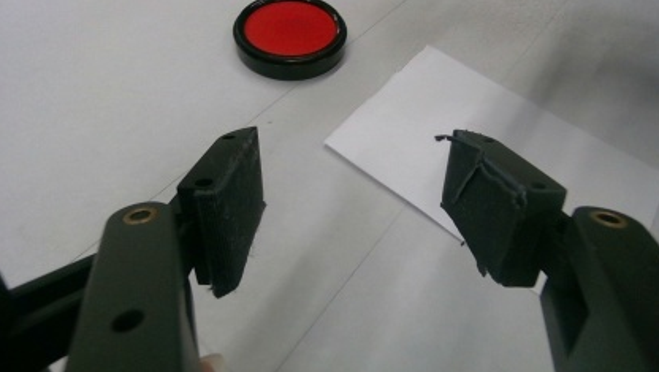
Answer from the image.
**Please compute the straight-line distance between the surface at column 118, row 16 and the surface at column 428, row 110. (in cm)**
Approximately 20.8 cm.

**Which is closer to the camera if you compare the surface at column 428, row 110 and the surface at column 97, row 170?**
I'd say the surface at column 97, row 170.

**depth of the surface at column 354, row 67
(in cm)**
Depth: 21.1 cm.

